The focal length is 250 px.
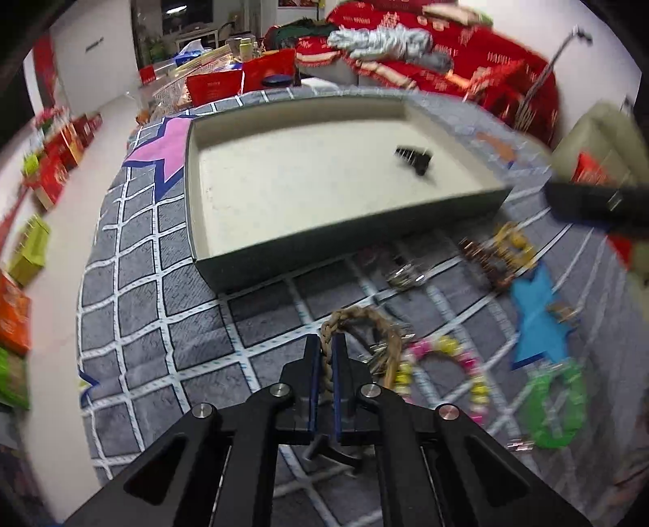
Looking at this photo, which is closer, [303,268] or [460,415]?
[460,415]

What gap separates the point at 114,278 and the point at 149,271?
0.123ft

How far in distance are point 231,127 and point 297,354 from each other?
0.827 ft

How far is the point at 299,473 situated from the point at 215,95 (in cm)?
77.1

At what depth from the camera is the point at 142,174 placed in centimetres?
20.8

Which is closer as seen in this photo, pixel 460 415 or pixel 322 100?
pixel 460 415

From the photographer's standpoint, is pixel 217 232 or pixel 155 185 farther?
pixel 155 185

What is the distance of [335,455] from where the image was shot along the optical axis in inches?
4.19

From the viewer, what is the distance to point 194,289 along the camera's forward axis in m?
0.147

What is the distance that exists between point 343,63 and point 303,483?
1869 millimetres

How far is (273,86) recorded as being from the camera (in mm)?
538

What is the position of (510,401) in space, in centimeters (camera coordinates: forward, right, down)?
(12.3, 12.7, 8.6)

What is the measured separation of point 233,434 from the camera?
6.1 centimetres

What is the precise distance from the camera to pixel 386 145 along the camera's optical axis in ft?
0.822

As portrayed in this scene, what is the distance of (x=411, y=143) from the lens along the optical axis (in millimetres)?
263

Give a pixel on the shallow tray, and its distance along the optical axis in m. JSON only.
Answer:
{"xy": [349, 239], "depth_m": 0.157}

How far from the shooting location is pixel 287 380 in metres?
0.087

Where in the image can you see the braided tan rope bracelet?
(367, 324)

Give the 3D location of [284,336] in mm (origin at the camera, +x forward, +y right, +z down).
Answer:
(137, -24, 33)
